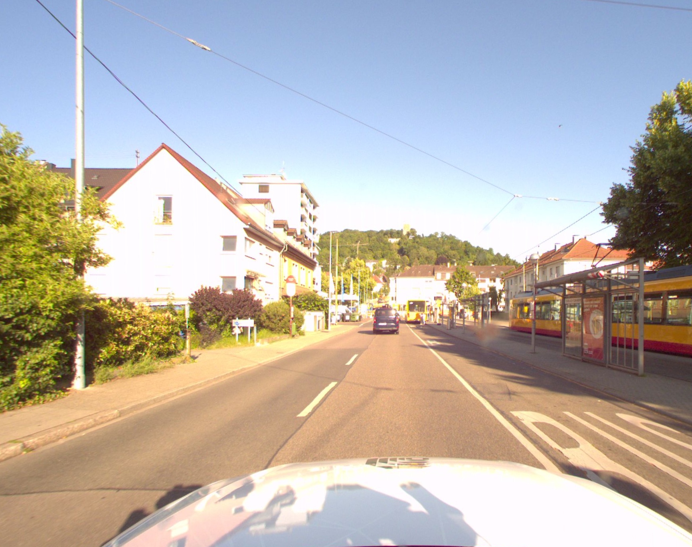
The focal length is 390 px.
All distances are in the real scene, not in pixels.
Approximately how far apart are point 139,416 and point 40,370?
2.01m

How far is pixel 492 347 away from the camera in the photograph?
16382 millimetres

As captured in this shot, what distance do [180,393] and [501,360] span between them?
947 cm

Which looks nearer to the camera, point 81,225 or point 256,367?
point 81,225

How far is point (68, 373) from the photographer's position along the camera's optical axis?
7.70 metres

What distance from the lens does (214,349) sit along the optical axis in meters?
18.6

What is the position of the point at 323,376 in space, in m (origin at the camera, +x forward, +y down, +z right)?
(9.74, 2.58, -0.51)

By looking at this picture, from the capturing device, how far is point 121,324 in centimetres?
909

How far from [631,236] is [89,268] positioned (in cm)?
2489

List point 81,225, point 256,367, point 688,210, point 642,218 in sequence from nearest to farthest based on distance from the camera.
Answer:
1. point 81,225
2. point 256,367
3. point 688,210
4. point 642,218

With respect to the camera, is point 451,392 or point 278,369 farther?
point 278,369

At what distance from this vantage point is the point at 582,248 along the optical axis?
60483mm

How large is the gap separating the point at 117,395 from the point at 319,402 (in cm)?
371

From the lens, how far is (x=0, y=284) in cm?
637

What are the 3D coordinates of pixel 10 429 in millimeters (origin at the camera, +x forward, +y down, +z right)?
(5406, 2017, -4280)

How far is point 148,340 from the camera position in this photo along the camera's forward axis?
9.91 meters

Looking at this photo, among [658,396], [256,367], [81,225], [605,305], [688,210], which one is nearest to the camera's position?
[658,396]

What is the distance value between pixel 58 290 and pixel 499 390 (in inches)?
313

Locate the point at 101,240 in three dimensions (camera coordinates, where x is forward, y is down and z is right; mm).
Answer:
(7513, -527, -4247)

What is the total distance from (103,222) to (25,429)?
4.12 m

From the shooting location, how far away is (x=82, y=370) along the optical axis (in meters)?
8.96

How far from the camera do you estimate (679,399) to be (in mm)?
5795

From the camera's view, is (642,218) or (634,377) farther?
(642,218)
